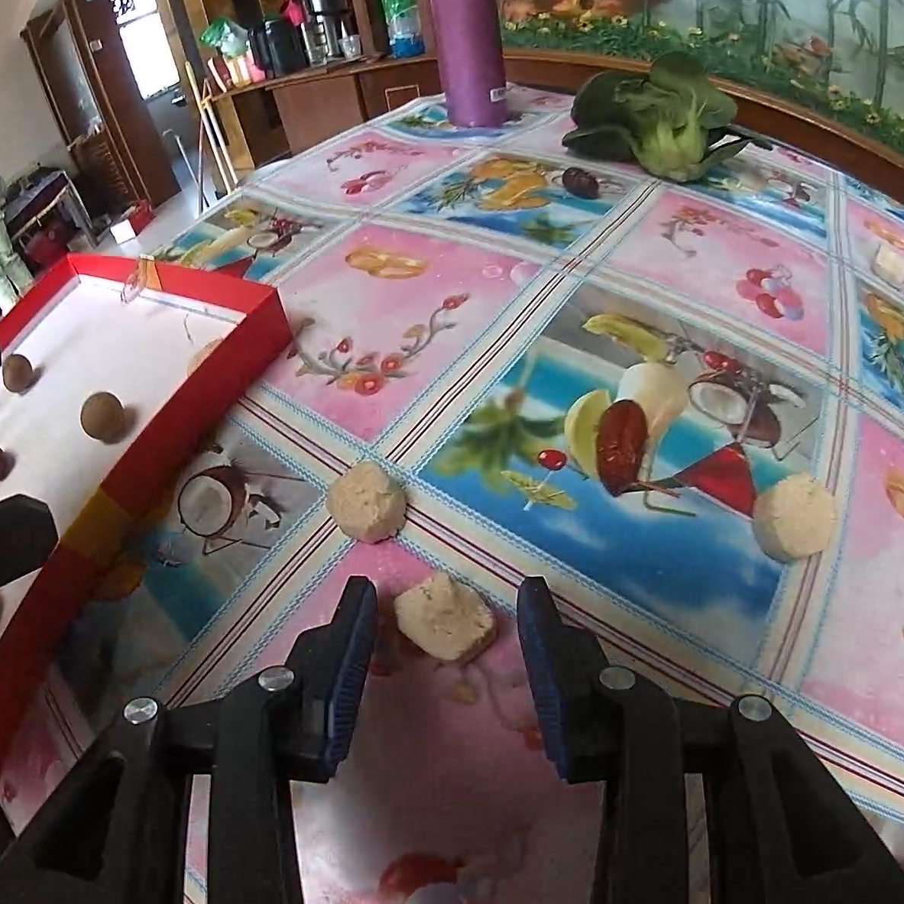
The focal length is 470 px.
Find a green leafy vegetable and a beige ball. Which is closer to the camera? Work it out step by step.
Green leafy vegetable: at (662, 115), depth ~ 23.2 cm
Beige ball: at (367, 513), depth ~ 13.8 cm
Compare the depths: 13.8 < 23.2
Closer to the camera: beige ball
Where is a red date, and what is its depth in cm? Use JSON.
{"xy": [620, 436], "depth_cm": 14.4}
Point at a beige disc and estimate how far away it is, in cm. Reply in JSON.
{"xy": [795, 516], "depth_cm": 11.5}
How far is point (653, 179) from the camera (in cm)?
27.6
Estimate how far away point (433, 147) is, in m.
0.35
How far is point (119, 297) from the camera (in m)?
0.25
